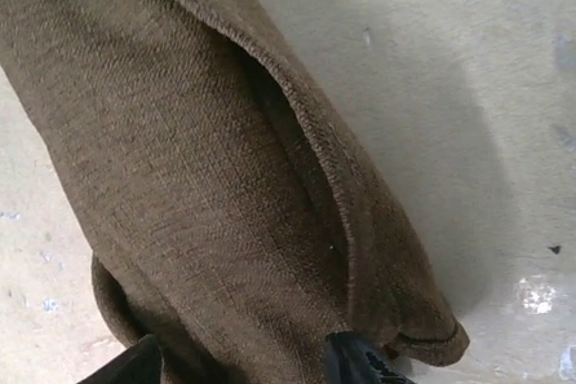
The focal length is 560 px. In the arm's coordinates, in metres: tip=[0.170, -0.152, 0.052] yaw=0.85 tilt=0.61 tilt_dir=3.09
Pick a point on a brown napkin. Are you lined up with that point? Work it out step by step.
Brown napkin: at (258, 255)
Going straight down, the gripper lands at: (269, 330)
Offset right in the image ~ -0.004 m
Offset up in the image ~ 0.021 m
Image right, in the arm's axes = (cos(yaw), sin(yaw)) = (cos(0.85), sin(0.85)) = (0.660, 0.751)
Image up, in the arm's axes = (-sin(yaw), cos(yaw)) = (-0.751, 0.660)
Move = offset right * image right + offset up * image up = -0.004 * (0.660, 0.751) + 0.021 * (-0.751, 0.660) = (-0.018, 0.011) m
New position = tip + move = (0.170, -0.152) + (-0.018, 0.011) = (0.152, -0.141) m
Length of the move = sqrt((-0.018)**2 + 0.011**2) = 0.021 m
Lined up (within 0.02 m)? 0.021 >= 0.02, so no
